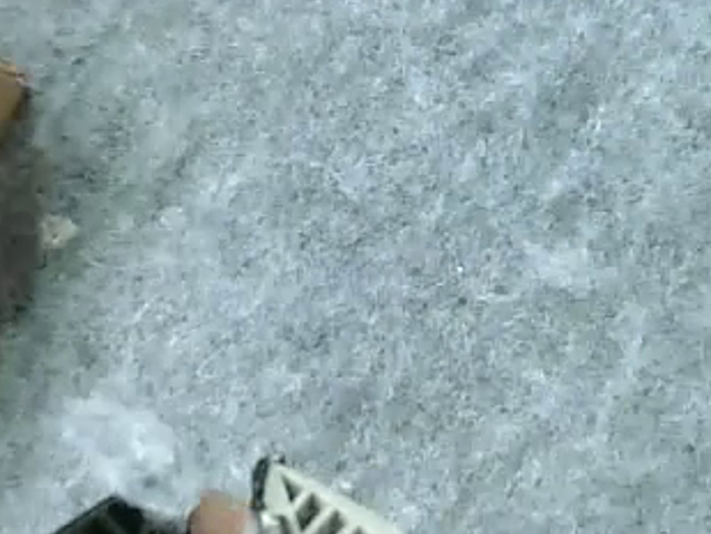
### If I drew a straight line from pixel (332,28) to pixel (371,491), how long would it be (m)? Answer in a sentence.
A string stretched from pixel (332,28) to pixel (371,491) would measure 0.103 metres.

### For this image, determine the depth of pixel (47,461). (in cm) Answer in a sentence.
Pixel (47,461) lies at roughly 23.6 centimetres from the camera.

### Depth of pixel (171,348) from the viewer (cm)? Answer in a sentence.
Looking through the camera, pixel (171,348) is about 23.4 centimetres away.

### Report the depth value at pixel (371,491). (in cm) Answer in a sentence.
Pixel (371,491) has a depth from the camera of 23.6 centimetres.

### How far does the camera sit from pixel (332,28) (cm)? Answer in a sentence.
From the lens, pixel (332,28) is about 22.8 centimetres away.

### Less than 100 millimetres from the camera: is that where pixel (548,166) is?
no

